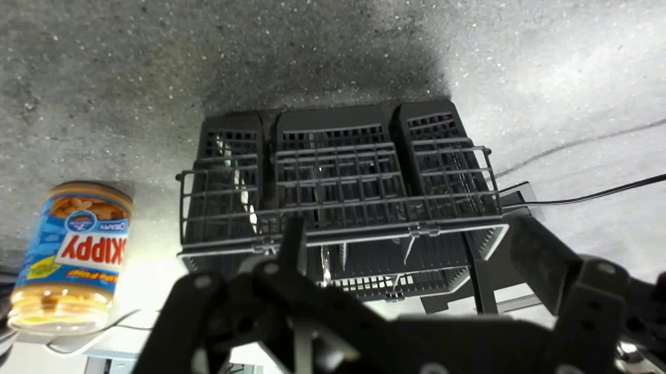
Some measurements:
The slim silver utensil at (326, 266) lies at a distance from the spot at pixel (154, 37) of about 203 millimeters.
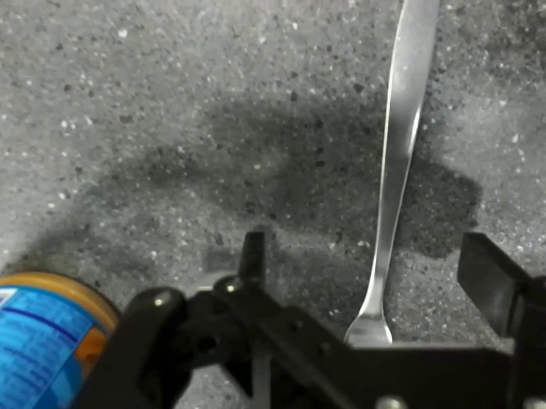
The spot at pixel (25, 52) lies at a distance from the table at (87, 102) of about 28 millimeters.
